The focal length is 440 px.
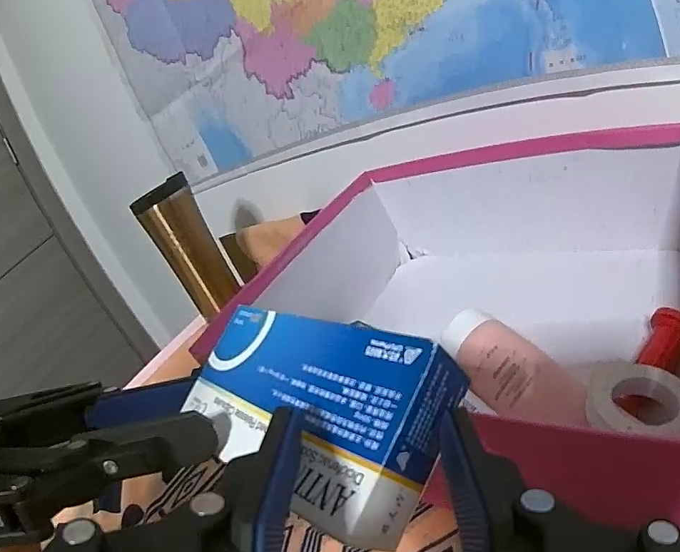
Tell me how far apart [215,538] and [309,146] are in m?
0.509

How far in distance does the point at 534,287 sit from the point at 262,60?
1.331 feet

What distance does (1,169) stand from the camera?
43.40 inches

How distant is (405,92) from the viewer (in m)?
0.405

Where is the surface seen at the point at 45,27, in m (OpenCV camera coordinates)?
(-0.748, -0.641, 0.790)

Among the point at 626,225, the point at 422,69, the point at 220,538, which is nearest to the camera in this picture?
the point at 220,538

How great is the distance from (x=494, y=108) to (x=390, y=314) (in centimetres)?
21.1

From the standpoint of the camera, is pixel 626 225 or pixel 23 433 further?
pixel 626 225

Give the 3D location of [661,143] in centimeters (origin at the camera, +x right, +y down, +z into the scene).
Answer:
(21.5, -9.6, 23.0)

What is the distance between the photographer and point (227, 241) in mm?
718

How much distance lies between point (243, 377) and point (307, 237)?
21.7 centimetres

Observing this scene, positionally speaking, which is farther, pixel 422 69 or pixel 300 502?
pixel 422 69

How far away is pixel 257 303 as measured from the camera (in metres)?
0.327

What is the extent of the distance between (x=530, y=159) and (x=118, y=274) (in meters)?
1.412

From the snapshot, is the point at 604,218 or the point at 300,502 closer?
the point at 300,502

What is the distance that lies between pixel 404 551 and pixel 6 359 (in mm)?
1422

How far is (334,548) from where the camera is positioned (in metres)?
0.222

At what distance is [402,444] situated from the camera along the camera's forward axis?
0.109m

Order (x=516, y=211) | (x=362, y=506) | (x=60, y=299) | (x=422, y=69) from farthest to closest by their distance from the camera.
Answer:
(x=60, y=299), (x=422, y=69), (x=516, y=211), (x=362, y=506)

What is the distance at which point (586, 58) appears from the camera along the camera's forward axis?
0.278 meters

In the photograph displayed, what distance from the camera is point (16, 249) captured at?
1148 mm

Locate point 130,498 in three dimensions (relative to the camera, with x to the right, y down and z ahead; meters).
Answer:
(-0.198, 0.200, 0.335)

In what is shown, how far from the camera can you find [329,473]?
113 mm
